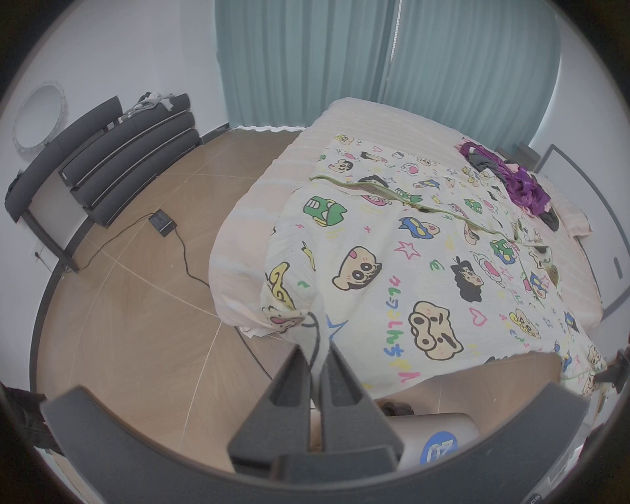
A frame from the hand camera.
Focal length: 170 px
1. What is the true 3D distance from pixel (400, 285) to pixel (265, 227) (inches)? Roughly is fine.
6 in
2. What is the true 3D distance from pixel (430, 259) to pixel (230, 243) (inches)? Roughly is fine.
9 in
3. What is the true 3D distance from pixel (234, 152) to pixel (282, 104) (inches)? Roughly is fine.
30 in
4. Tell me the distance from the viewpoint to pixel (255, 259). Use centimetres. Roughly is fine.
19 cm
